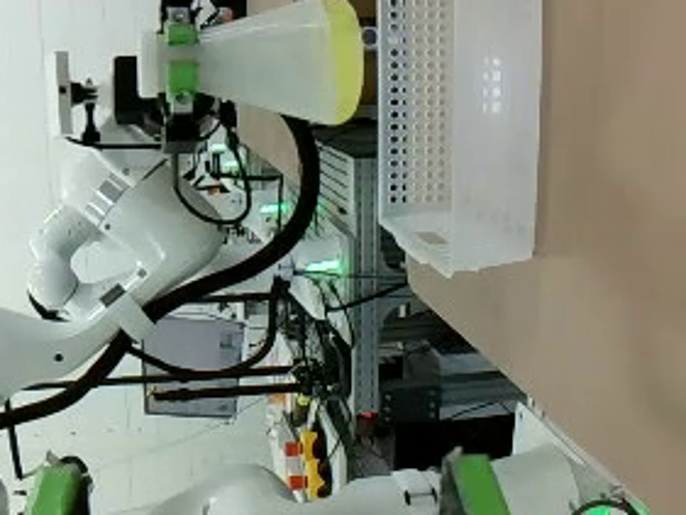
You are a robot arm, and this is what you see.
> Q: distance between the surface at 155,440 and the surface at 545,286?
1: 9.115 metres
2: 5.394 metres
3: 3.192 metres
3
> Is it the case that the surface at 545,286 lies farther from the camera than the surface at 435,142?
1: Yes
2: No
2
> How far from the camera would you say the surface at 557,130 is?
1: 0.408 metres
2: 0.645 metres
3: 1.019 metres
2
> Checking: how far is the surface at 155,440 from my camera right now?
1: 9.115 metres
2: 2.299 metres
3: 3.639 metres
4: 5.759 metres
3
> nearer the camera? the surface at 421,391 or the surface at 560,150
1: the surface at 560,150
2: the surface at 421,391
1
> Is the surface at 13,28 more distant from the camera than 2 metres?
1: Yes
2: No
1
